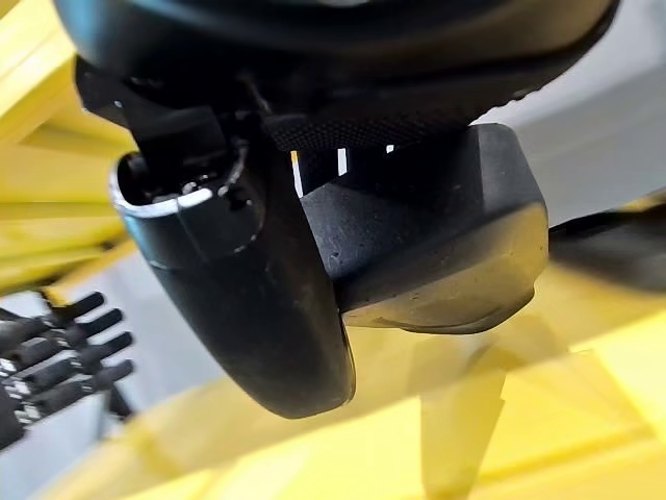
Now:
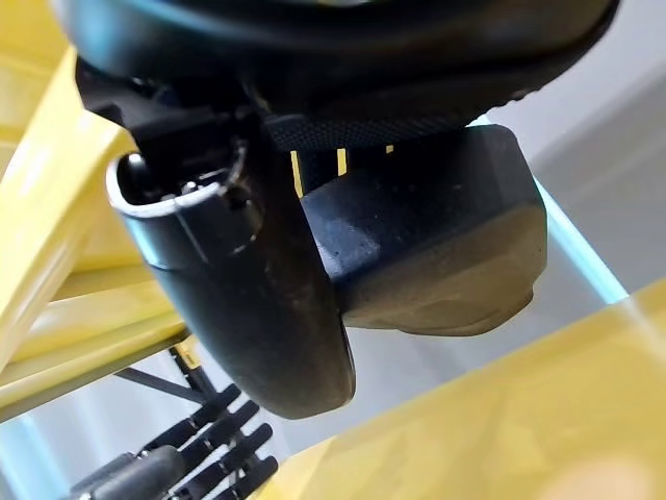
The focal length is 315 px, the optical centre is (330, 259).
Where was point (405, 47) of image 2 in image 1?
on the gripper
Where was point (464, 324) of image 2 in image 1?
on the gripper
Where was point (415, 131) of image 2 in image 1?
on the gripper
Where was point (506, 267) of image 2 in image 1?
on the gripper
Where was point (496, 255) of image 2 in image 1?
on the gripper
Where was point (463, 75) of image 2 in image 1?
on the gripper
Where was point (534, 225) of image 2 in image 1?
on the gripper
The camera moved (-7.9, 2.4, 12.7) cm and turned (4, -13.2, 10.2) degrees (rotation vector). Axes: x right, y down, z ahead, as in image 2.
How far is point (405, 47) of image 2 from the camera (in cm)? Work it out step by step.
In image 1: it moves with the camera, so can't triangulate
Depth ≈ 4.8 cm
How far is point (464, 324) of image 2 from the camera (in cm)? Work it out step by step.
In image 1: it moves with the camera, so can't triangulate
Depth ≈ 12.1 cm
